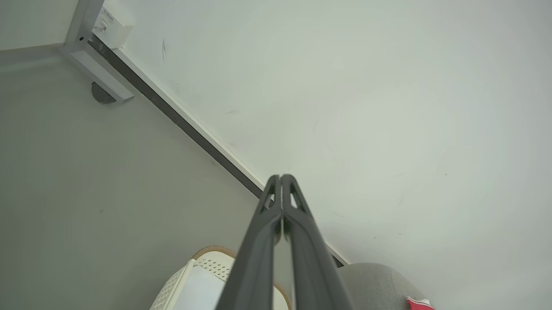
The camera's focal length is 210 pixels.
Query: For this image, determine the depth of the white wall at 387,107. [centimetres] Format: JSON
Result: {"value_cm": 59.6}
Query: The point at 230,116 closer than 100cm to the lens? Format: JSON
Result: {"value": true}
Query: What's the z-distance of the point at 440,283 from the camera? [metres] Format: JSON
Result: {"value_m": 0.954}
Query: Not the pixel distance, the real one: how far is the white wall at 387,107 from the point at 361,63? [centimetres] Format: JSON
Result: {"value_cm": 14.8}
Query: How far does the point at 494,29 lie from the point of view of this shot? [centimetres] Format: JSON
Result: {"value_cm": 46.0}
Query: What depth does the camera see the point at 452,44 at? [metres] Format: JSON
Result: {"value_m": 0.494}
